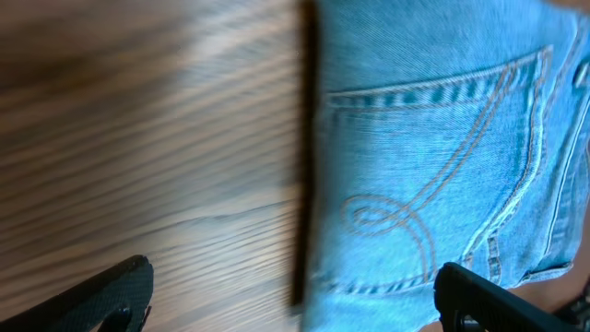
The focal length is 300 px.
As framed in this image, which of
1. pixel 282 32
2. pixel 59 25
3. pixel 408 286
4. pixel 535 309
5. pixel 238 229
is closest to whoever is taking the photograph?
pixel 535 309

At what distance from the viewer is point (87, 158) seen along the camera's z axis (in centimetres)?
13.7

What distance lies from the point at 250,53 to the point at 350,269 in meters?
0.137

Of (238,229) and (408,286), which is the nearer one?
(238,229)

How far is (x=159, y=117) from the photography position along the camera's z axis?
0.142 metres

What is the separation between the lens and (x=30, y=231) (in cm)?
14.0

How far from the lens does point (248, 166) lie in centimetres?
16.8

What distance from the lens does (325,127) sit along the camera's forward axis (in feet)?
0.527

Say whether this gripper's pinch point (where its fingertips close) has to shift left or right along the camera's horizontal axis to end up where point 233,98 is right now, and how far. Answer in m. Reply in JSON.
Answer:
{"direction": "left", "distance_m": 0.030}

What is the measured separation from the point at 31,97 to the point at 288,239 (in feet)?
0.492

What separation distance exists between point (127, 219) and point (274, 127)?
0.296 ft

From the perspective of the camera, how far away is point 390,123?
0.509 feet

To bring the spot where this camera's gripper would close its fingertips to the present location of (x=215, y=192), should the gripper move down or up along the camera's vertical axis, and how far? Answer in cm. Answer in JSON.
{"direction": "up", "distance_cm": 2.0}

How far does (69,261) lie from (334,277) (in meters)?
0.146

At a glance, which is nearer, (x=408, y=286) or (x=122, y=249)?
(x=122, y=249)

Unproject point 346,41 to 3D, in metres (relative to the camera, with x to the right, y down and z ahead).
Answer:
(0.024, -0.059, 0.141)

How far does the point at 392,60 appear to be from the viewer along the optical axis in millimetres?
144

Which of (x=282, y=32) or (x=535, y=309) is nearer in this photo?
(x=535, y=309)

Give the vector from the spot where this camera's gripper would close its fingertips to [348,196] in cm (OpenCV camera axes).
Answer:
(3.0, -1.7, 7.3)

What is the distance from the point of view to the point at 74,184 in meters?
0.139

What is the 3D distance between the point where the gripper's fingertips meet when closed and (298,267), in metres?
0.124

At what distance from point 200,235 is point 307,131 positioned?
8.7 cm

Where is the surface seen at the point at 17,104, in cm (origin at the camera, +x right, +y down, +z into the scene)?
(-11.3, -2.5, 12.0)

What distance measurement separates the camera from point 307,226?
0.201 m

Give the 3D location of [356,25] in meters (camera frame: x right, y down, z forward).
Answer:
(0.028, -0.065, 0.138)

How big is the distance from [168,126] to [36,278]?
4.00 inches

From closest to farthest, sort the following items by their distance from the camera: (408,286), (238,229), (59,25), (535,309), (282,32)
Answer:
1. (535,309)
2. (59,25)
3. (282,32)
4. (238,229)
5. (408,286)
